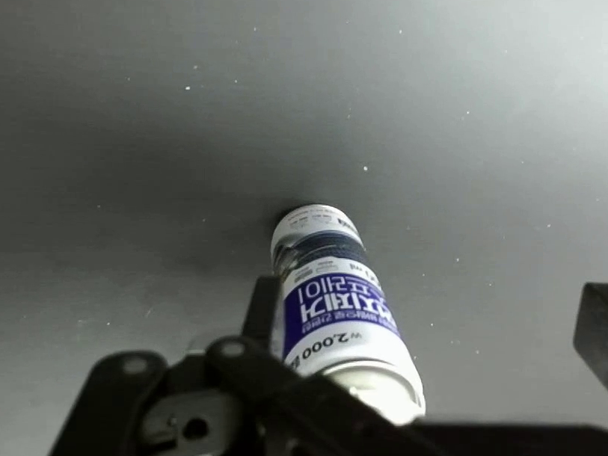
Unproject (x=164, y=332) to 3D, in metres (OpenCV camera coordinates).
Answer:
(-0.101, 0.076, 0.403)

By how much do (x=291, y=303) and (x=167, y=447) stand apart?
0.16 meters

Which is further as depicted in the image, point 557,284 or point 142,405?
point 557,284

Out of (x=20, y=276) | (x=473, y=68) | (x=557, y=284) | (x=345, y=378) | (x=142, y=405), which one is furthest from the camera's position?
(x=557, y=284)

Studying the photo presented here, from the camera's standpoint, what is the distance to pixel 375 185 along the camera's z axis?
369mm

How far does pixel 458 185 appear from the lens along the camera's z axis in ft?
1.23

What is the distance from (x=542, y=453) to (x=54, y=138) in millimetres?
327

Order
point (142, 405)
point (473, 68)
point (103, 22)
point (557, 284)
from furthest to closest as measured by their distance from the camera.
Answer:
point (557, 284) > point (473, 68) > point (103, 22) > point (142, 405)

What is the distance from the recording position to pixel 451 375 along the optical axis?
17.60 inches

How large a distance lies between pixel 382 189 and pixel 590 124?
0.15m

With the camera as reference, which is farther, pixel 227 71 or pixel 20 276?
pixel 20 276

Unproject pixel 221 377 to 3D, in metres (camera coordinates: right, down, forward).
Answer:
(-0.016, 0.029, 0.107)

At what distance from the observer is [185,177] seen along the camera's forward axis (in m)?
0.35

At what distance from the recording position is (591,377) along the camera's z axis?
46.4 centimetres

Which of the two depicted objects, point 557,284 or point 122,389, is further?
point 557,284

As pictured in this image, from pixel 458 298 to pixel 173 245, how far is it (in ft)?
0.70

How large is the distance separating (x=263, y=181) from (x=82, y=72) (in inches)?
4.81

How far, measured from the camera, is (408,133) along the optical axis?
1.165 ft

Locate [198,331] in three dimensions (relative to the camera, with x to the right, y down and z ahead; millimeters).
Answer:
(-77, 76, 406)

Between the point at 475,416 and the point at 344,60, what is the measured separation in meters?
0.32

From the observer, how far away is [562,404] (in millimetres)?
473

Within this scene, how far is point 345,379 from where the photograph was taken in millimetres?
218

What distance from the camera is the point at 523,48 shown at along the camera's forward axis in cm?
33.8
